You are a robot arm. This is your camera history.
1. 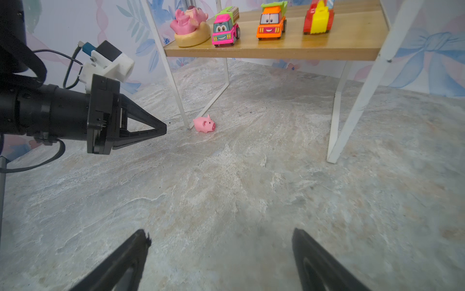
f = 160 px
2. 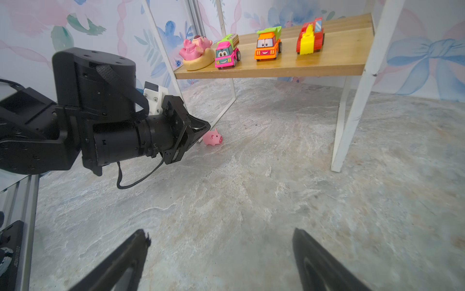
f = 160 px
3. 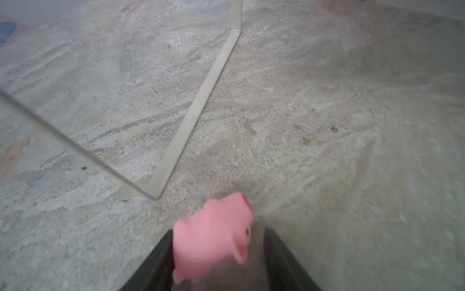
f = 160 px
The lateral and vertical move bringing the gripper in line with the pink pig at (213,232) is 2 mm to the left and 17 mm up.
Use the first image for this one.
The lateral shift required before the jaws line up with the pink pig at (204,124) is 30 mm to the left.
